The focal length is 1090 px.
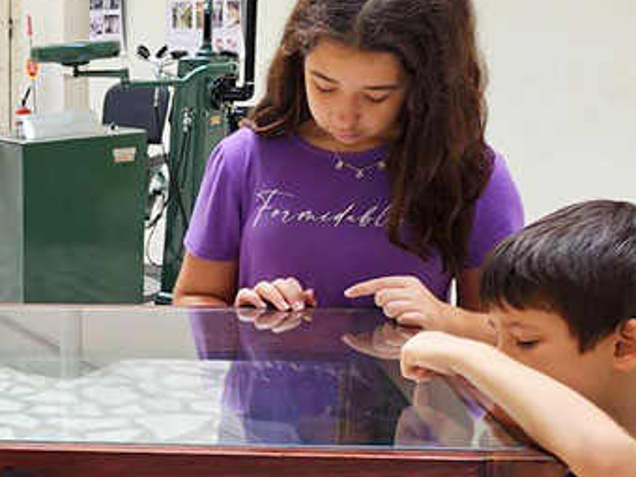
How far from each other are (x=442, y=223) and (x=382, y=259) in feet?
0.29

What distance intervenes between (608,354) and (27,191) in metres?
3.19

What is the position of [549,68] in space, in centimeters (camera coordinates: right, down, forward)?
(106, -78, 517)

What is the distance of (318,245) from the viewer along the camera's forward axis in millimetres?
1439

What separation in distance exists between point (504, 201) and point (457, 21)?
0.25 m

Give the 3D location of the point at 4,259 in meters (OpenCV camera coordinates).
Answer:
(-1.19, 0.08, 4.08)

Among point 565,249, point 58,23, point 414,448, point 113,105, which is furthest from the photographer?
point 58,23

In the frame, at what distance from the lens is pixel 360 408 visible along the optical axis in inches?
35.2

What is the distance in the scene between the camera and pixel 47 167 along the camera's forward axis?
3.97 meters

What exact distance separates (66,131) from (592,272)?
134 inches

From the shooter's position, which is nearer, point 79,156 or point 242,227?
point 242,227

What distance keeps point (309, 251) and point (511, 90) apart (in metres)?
4.11

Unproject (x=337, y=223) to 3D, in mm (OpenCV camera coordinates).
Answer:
(25, -19, 1442)

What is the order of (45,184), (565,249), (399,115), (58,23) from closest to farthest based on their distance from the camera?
(565,249) → (399,115) → (45,184) → (58,23)

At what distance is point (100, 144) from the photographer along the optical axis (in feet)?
13.6

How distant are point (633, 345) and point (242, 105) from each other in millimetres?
4181

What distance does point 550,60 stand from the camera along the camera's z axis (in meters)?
5.16

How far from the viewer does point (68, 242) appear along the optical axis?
13.5 feet

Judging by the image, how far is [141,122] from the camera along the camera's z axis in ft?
21.2

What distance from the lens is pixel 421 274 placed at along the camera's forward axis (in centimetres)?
146

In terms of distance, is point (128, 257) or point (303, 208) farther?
point (128, 257)

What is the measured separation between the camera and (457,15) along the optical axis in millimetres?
1329

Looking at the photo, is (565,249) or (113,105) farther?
(113,105)
